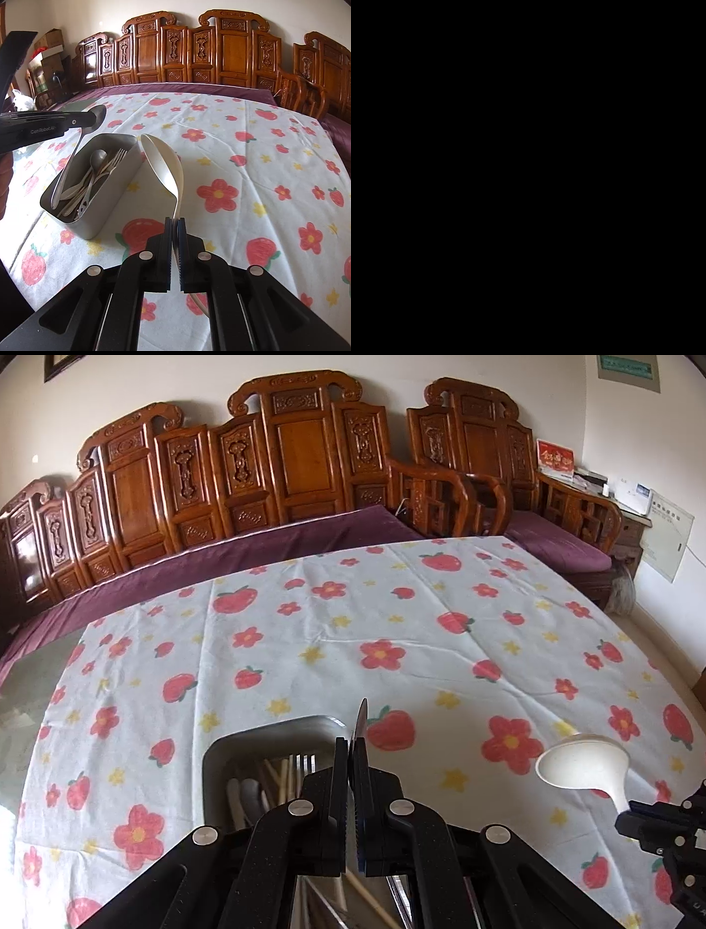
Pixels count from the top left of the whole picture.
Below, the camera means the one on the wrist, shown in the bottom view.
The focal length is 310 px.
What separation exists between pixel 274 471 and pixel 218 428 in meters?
0.312

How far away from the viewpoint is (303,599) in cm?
46.8

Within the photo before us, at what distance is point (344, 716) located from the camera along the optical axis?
0.992ft

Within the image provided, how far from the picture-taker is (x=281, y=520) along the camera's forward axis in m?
1.104

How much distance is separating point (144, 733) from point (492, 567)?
2.054 ft

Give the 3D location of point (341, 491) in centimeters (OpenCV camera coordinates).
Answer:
(-4.3, -59.3, 110.5)

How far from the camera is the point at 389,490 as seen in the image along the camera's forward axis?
44.21 inches

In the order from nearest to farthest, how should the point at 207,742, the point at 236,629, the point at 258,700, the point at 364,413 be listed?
the point at 207,742 → the point at 258,700 → the point at 236,629 → the point at 364,413

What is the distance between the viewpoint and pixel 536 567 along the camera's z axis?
0.550m

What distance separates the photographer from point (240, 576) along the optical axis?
0.549 meters

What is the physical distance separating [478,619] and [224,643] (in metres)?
0.359

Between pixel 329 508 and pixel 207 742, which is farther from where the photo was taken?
pixel 329 508

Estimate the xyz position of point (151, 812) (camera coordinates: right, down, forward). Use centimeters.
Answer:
(-19.8, 16.0, 21.6)

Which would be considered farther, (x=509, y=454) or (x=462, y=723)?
(x=509, y=454)

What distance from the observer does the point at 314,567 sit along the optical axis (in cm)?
55.2

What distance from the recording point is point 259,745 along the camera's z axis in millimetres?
236

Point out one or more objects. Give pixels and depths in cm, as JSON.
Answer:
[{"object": "box", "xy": [230, 745], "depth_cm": 22.5}]

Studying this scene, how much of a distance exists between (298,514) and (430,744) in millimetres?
1065
